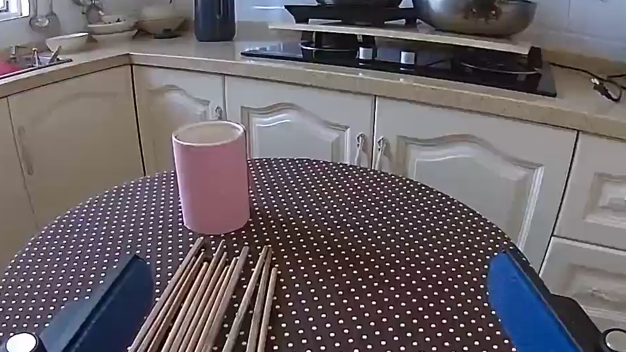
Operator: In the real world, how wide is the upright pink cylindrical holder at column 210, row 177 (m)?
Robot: 0.085 m
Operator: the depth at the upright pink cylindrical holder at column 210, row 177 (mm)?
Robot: 442 mm
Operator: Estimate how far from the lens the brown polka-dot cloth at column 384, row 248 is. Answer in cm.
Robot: 44.4 cm
